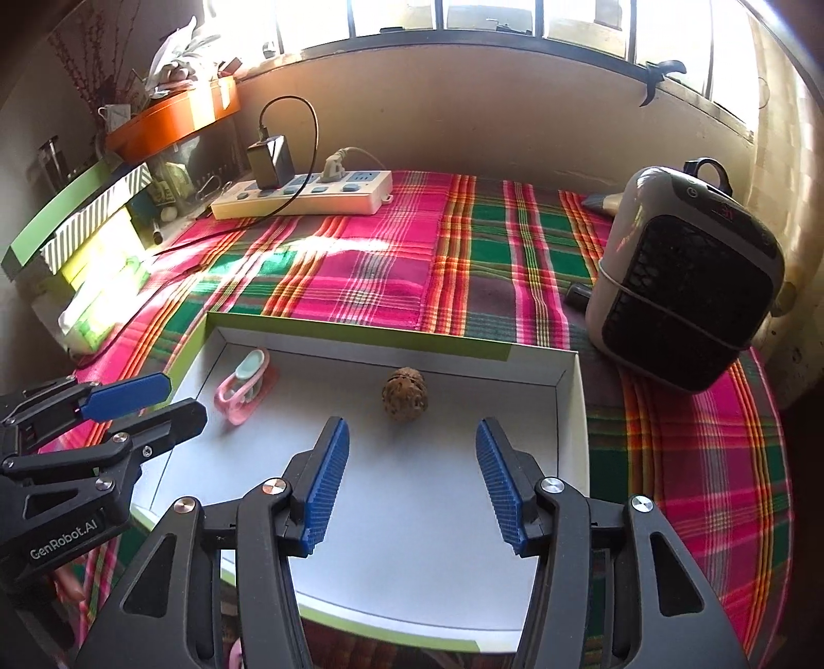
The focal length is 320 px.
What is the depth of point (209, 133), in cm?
37.0
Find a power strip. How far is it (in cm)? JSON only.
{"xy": [361, 191], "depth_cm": 30.5}
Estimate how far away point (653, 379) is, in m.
0.164
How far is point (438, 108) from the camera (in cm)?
36.8
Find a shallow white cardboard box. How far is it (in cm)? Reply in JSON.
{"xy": [413, 561], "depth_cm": 12.5}
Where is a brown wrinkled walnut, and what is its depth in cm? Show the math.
Pixel: (405, 398)
Opposite edges: (399, 369), (409, 421)
Size in the image = sqrt((409 - 399)^2 + (421 - 369)^2) = 53 px
Real size: about 2.7 cm
Distance = focal length * real size / size in the image = 320 * 2.7 / 53 = 16.3 cm
